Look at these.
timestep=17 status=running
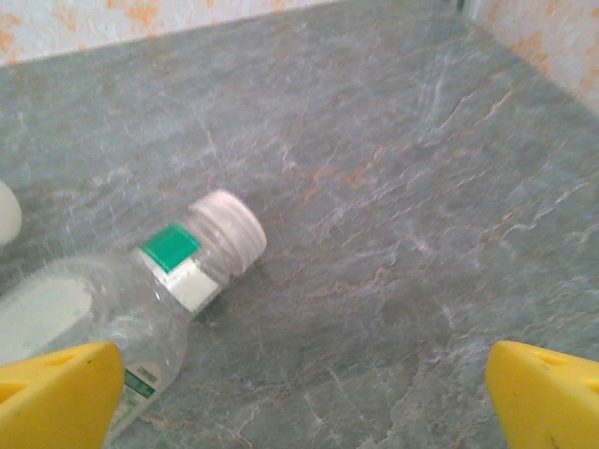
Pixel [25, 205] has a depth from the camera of 24.3 cm.
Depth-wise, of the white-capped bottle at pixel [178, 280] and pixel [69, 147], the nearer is the white-capped bottle at pixel [178, 280].
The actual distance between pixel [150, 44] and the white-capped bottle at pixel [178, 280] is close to 32.6 cm.
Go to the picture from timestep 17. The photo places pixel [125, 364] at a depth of 12.7 cm.
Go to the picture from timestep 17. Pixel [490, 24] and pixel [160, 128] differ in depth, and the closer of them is pixel [160, 128].
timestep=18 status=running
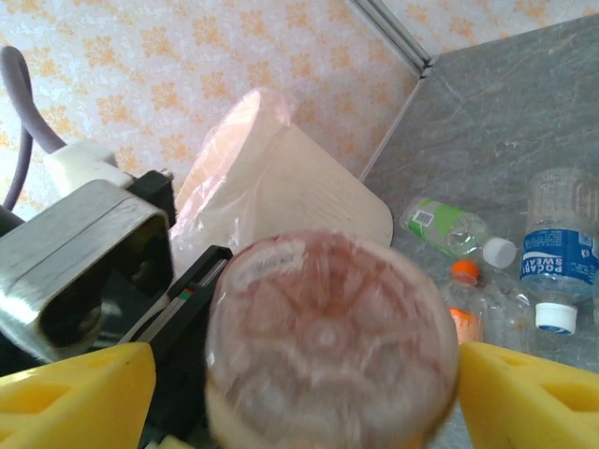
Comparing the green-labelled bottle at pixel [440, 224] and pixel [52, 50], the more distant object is pixel [52, 50].
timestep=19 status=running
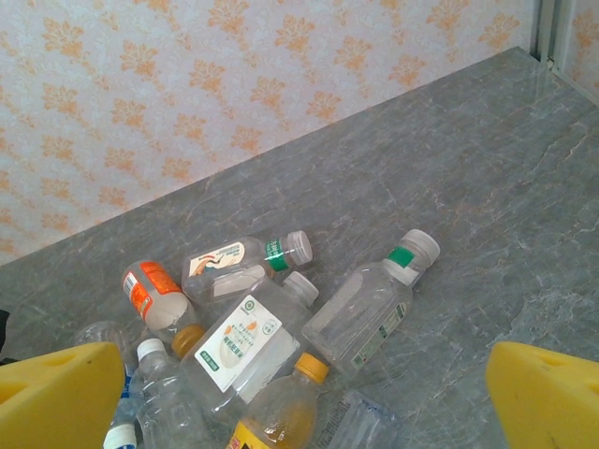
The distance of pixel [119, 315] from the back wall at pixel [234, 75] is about 40.0 cm.
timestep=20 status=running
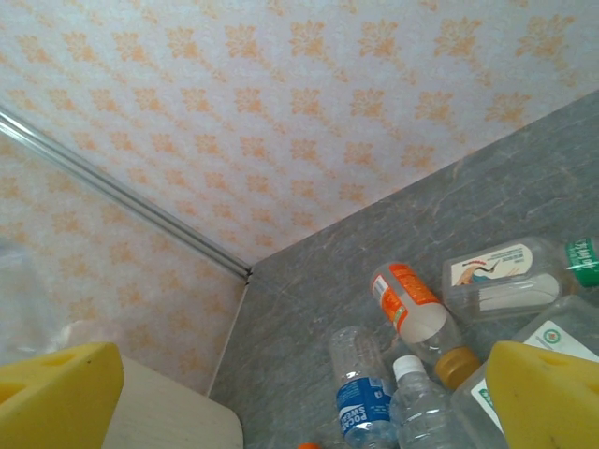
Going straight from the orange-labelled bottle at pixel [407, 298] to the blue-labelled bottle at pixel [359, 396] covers 11.4 cm.
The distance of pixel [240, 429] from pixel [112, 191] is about 56.9 cm.
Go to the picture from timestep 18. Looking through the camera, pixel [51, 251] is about 8.8 cm away.
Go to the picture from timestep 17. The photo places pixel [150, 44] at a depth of 37.7 cm.
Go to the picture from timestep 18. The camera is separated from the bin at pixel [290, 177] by 49.4 cm.
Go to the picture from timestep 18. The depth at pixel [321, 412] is 6.9 cm.
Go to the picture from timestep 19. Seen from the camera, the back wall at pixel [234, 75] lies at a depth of 54.9 cm.
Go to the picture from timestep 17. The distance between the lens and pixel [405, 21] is 36.9 cm.
